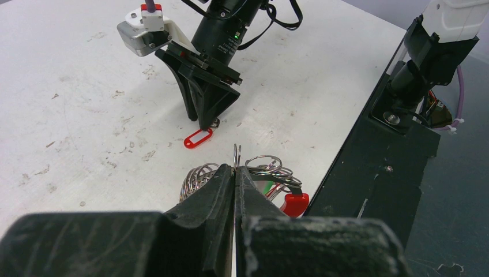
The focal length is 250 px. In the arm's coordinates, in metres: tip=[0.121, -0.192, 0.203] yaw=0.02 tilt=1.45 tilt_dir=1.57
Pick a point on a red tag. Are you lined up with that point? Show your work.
Red tag: pixel (200, 135)
Where the gripper would land if lowered vertically: (219, 237)
Gap right in the picture ≈ -0.037 m
Gap up in the picture ≈ 0.148 m
Picture right, in the arm's axes = (cos(yaw), sin(yaw)) = (cos(0.02), sin(0.02)) = (1.000, 0.020)
Picture up, in the arm's axes = (-sin(yaw), cos(yaw)) = (-0.020, 1.000)
Move = gap right × picture right + gap up × picture up = -0.037 × (1.000, 0.020) + 0.148 × (-0.020, 1.000) = (-0.040, 0.147) m
Goal = tip + move = (0.121, -0.192) + (-0.040, 0.147) = (0.081, -0.045) m
Length of the move = √((-0.040)² + 0.147²) = 0.152 m
Lined up (within 0.02 m)? 0.152 ≥ 0.02, so no
